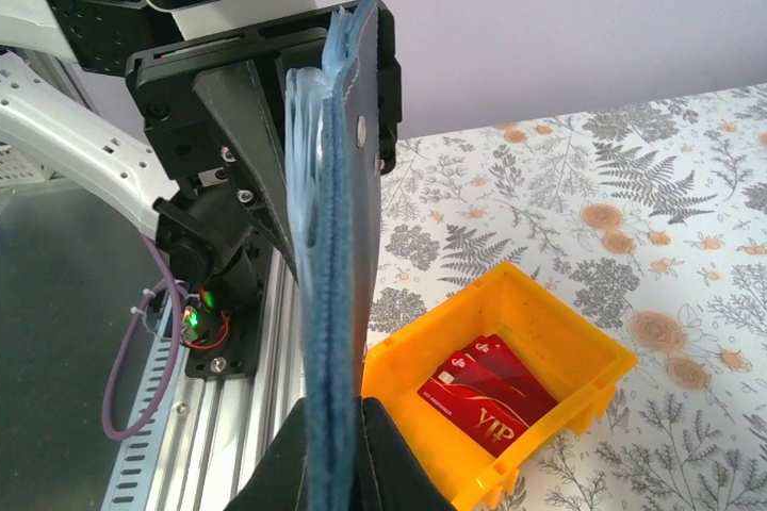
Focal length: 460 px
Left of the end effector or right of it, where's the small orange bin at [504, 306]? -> Right, as far as I can tell.
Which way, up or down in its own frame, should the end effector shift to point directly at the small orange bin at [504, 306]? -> Shift down.
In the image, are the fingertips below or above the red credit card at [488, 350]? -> The fingertips appear below the red credit card at [488, 350] in the image.
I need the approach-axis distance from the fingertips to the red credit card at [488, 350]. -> Around 251 millimeters forward.
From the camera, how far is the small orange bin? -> 393 millimeters.
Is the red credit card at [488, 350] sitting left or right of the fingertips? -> Confirmed: right.
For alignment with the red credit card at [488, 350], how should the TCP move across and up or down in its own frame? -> It's 122 millimeters right and 166 millimeters down in the gripper's frame.
